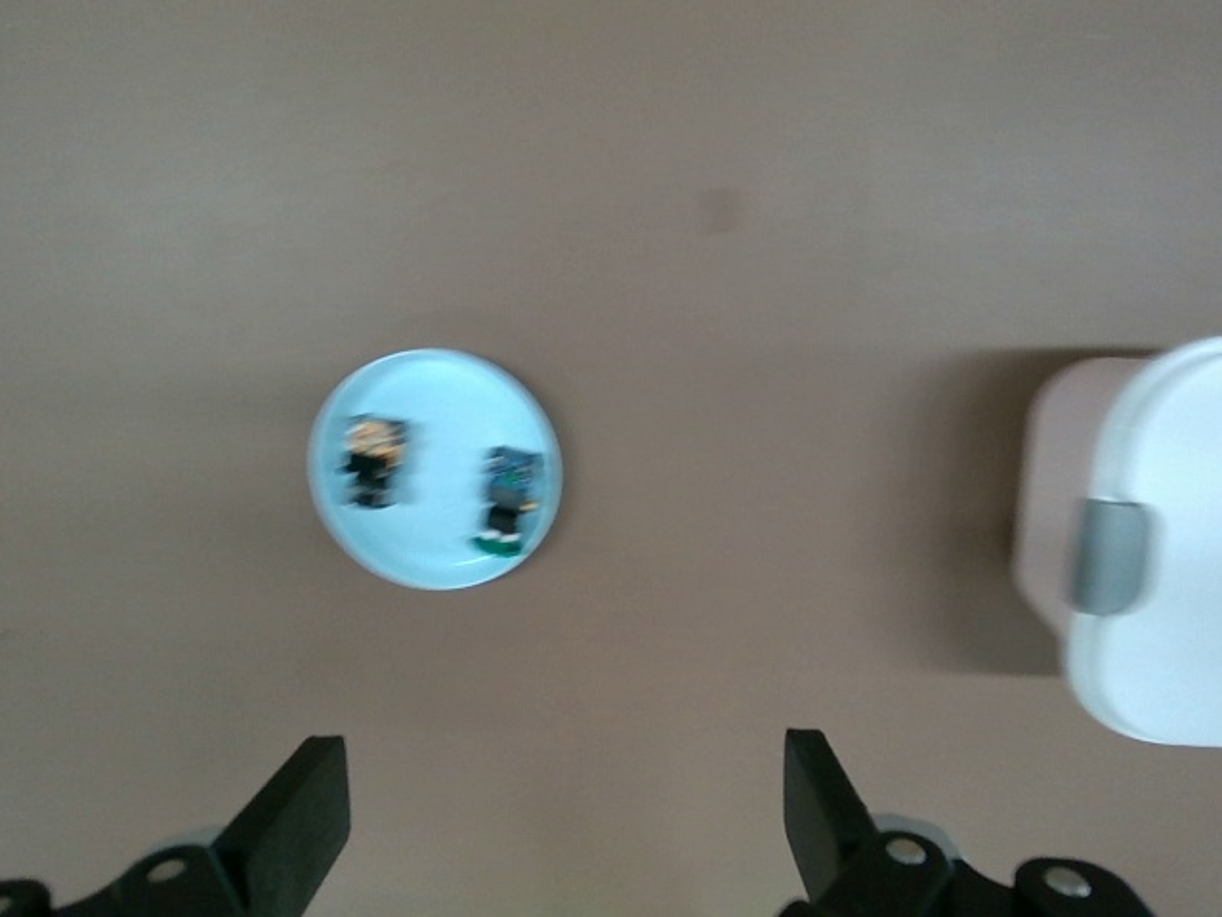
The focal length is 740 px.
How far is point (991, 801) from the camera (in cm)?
60.9
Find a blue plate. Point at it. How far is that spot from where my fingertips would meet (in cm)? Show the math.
Where the fingertips would meet: pixel (570, 746), depth ≈ 16.4 cm
Blue plate: pixel (464, 409), depth ≈ 55.6 cm
Forward = object depth − fingertip depth = 55.6 − 16.4 = 39.2 cm
Right of the fingertips ≈ -10.4 cm
Down from the fingertips ≈ -10.5 cm
Straight-line distance = √(forward² + right² + down²) = √(39.2² + (-10.4)² + (-10.5)²) = 41.9 cm
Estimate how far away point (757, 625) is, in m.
0.585
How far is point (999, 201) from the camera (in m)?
0.504
